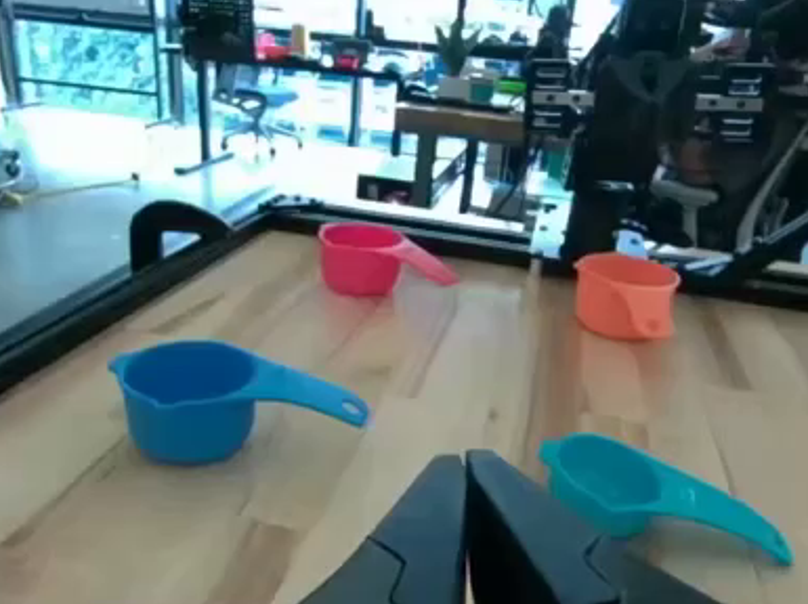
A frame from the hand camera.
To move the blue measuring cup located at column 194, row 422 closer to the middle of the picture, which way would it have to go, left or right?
Right.
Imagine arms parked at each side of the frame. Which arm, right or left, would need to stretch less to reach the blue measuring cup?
Left.
